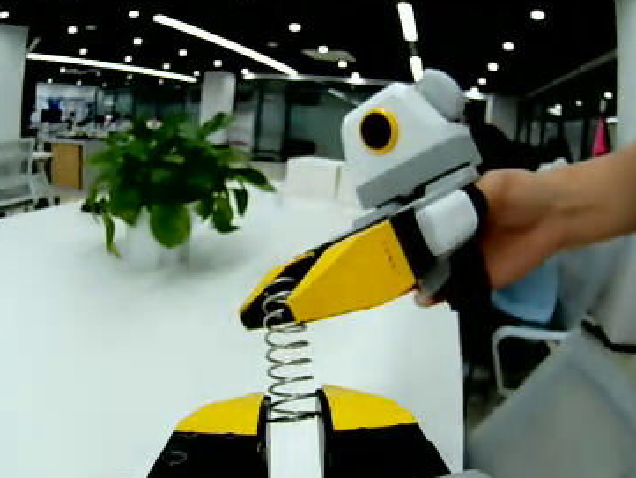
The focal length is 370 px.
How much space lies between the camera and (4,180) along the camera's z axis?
2.073 metres

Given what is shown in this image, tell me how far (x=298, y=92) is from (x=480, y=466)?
563.7 cm

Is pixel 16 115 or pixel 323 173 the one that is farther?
pixel 16 115

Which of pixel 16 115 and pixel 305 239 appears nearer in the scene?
pixel 305 239

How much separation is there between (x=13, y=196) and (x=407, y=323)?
2981 mm

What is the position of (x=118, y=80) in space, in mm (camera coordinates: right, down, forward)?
(-3321, -2664, 5218)

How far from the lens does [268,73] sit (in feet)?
17.713

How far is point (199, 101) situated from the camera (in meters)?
5.464

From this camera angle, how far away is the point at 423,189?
21.1 cm

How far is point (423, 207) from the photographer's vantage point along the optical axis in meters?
0.158

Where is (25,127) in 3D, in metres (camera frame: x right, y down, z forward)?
(-4.635, -1.734, 4.399)

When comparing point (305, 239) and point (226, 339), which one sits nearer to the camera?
point (226, 339)

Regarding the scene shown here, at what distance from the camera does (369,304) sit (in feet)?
0.425

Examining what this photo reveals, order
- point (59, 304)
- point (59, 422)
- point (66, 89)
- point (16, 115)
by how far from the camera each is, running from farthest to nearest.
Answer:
point (66, 89) > point (16, 115) > point (59, 304) > point (59, 422)

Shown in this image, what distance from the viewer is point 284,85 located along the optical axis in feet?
17.511

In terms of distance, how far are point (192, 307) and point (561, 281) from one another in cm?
120.8

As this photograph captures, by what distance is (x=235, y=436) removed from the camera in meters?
0.080

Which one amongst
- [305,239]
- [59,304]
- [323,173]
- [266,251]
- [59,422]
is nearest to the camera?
[59,422]

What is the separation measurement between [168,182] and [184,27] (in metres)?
5.272

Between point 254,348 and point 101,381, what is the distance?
8.11 inches

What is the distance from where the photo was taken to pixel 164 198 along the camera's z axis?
0.604 metres

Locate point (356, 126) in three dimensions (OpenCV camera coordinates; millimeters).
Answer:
(25, -71, 228)

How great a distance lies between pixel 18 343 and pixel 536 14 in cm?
488.4
